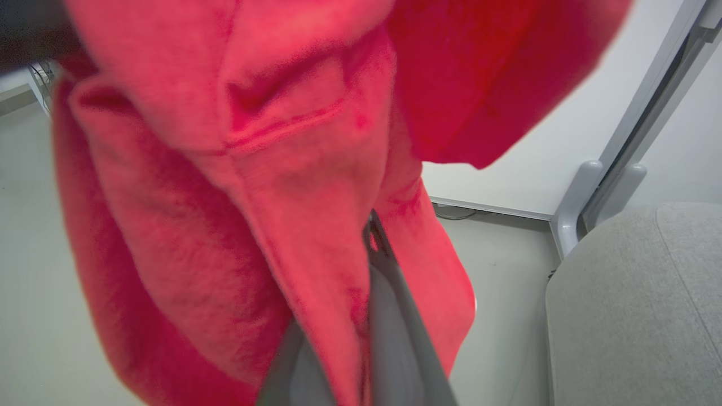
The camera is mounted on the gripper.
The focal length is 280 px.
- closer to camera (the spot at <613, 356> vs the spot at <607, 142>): the spot at <613, 356>
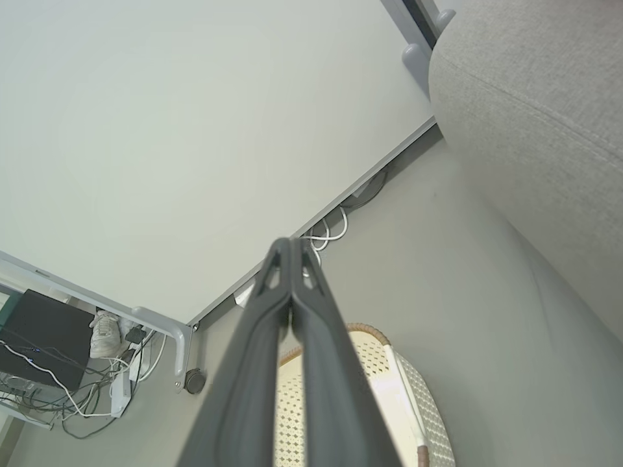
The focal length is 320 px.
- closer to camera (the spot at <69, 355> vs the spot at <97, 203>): the spot at <97, 203>
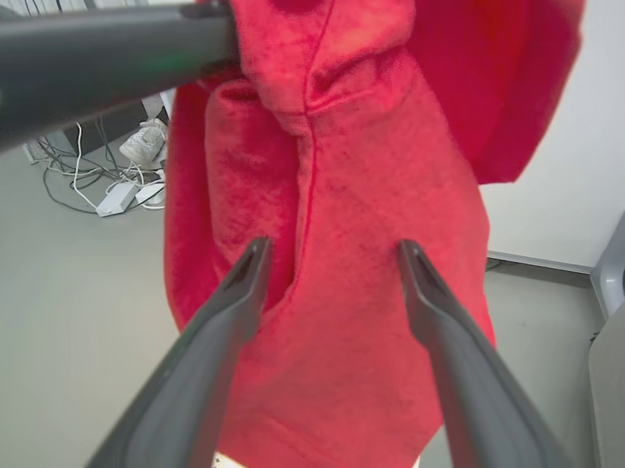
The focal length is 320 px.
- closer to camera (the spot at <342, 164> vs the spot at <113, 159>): the spot at <342, 164>
